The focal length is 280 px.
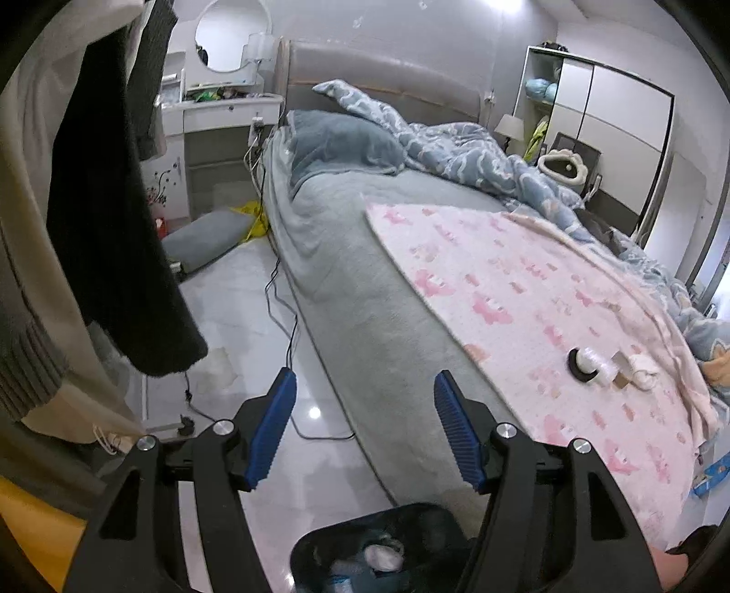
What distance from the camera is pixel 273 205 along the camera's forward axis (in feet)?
3.265

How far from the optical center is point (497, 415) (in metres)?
0.257

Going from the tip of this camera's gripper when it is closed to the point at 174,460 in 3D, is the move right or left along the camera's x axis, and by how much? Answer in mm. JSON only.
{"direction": "left", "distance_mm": 54}

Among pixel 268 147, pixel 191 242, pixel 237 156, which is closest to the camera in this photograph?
pixel 191 242

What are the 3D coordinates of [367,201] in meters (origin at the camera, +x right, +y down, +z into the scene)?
(0.011, -0.221, 0.589)

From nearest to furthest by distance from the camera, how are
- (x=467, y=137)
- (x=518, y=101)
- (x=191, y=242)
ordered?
(x=191, y=242), (x=467, y=137), (x=518, y=101)

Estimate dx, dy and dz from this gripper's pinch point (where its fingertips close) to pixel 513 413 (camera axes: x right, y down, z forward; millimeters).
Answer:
(158, 82, 117)

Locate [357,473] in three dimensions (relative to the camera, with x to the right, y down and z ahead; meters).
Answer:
(-0.011, 0.390, 0.556)

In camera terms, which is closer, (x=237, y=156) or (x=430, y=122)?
(x=237, y=156)

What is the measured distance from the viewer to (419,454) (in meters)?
0.333

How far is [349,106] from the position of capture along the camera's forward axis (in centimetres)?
99.5

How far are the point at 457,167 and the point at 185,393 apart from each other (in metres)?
1.152

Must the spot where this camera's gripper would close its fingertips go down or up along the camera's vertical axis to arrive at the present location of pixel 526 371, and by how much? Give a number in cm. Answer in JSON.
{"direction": "down", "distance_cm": 4.6}

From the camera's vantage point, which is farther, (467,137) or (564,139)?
(564,139)

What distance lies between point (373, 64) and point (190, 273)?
1514 mm

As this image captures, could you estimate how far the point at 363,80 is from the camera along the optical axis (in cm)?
124.1

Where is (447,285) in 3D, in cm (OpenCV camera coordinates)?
(12.4, -2.5, 39.6)

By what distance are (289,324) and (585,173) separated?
213.8 centimetres

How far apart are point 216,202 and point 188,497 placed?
1.520 meters

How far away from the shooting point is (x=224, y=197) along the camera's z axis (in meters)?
1.439

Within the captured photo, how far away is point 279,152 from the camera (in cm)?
99.0

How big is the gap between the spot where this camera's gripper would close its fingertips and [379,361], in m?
0.299

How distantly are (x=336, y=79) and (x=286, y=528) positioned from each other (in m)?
1.856

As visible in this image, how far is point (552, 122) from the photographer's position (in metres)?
1.660

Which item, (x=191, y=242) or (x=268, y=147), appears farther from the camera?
(x=268, y=147)

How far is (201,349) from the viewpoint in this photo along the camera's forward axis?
1.291 feet

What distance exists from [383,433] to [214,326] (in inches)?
26.04
